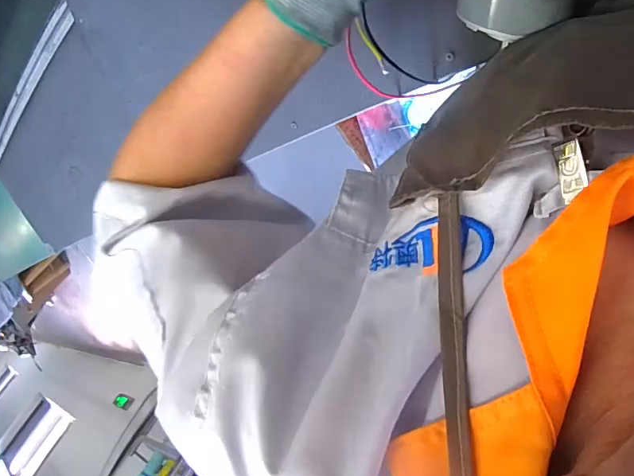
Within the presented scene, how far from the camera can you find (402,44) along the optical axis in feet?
1.263

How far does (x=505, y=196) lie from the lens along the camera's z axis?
0.171 meters

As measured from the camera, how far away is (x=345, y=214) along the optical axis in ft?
0.810

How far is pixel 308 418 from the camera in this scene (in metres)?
0.175

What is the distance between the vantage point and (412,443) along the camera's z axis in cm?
16.1

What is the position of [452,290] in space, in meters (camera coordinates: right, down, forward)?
(0.047, 0.019, 0.170)

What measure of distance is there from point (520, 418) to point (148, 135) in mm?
242

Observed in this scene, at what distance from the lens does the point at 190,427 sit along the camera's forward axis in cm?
20.3

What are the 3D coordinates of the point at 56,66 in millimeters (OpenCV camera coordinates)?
(-475, -266, 736)

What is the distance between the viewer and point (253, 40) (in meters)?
0.237

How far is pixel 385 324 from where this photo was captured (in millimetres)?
186

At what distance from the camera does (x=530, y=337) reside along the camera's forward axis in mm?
143

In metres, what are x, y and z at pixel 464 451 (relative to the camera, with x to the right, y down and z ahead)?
(0.045, 0.075, 0.152)
